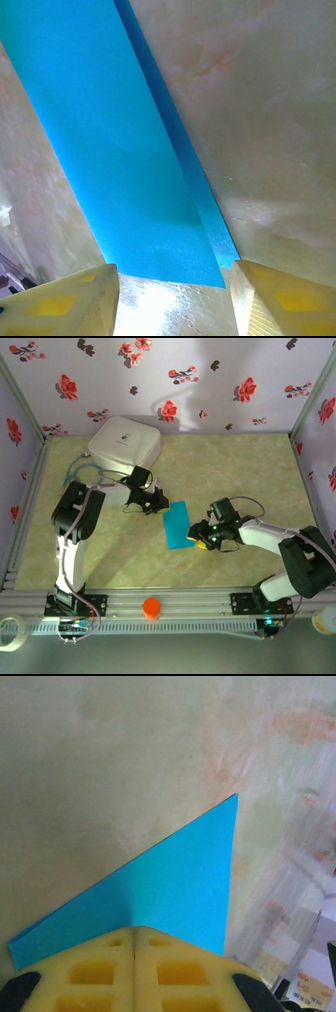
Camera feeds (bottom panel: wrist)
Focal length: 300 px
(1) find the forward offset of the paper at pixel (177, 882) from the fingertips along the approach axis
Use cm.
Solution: 1.6 cm
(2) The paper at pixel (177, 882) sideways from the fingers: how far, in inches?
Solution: 0.6 in right
